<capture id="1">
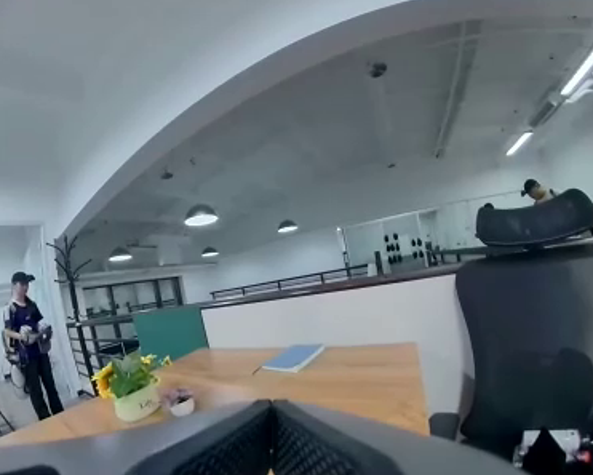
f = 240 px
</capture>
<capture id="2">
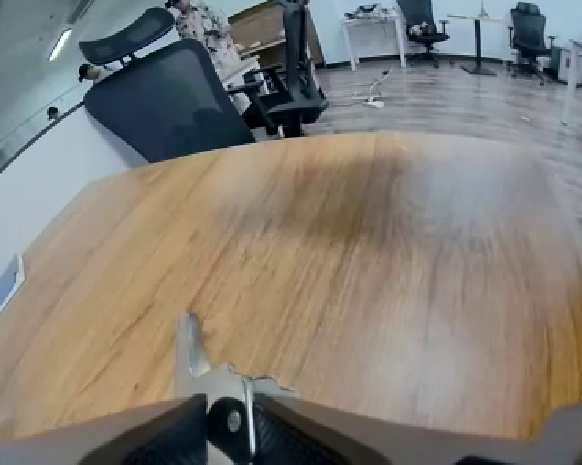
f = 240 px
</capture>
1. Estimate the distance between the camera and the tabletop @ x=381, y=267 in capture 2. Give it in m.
Close to 0.17 m.
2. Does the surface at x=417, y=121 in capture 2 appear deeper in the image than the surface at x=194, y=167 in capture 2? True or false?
true
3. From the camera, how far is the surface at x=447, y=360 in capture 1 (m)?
Approximately 0.69 m.
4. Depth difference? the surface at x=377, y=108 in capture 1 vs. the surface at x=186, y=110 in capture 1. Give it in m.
2.36 m.
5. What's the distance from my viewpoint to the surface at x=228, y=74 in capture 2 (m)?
Somewhere near 1.48 m.
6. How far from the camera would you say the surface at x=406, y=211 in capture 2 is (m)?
Roughly 0.20 m.
